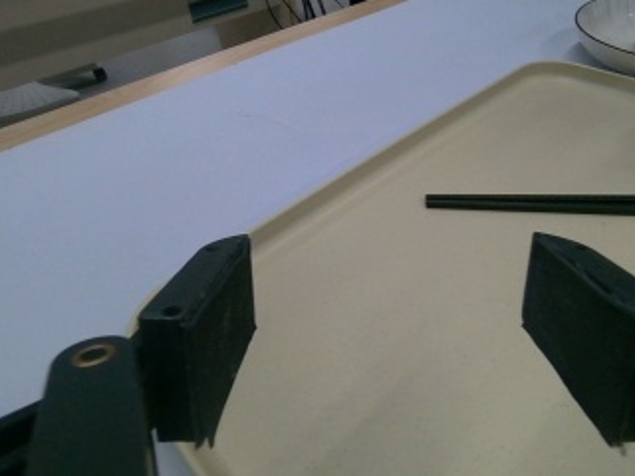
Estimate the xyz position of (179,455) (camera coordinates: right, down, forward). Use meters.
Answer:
(-0.050, 0.080, 0.160)

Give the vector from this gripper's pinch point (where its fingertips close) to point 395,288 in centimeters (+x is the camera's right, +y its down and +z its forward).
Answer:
(2.1, 1.6, 9.0)

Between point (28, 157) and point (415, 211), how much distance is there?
0.286 metres

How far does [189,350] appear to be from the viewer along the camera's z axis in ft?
0.232

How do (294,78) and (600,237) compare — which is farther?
(294,78)

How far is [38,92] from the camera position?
60.81 inches

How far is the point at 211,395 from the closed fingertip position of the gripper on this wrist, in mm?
53

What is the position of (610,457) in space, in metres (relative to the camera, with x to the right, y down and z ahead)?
(0.100, 0.075, 0.140)

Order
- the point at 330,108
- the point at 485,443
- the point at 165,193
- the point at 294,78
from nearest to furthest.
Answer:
1. the point at 485,443
2. the point at 165,193
3. the point at 330,108
4. the point at 294,78

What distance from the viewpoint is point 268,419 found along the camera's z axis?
165mm

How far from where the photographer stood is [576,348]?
8.1 centimetres

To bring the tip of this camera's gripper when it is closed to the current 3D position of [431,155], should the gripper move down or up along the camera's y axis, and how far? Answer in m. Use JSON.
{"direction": "up", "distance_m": 0.061}

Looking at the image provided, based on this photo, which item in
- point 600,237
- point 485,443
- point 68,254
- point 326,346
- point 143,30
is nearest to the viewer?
point 485,443

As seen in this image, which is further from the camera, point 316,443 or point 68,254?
point 68,254

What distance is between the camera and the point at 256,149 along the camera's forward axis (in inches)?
12.06

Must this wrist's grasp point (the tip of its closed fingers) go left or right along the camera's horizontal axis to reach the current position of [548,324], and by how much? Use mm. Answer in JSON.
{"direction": "right", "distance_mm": 34}

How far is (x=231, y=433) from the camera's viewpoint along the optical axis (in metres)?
0.163

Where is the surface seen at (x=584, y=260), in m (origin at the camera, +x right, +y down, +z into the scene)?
(0.055, 0.005, 0.084)

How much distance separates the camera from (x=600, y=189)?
237mm

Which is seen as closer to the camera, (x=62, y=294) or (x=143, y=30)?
(x=62, y=294)

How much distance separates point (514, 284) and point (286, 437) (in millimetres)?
122

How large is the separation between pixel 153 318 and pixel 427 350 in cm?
13.4

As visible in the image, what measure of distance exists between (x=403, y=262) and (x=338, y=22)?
1.310 feet

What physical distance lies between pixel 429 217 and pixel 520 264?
0.180 ft

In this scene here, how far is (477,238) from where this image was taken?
0.220 m

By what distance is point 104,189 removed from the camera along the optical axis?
11.42 inches

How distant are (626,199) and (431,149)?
116 millimetres
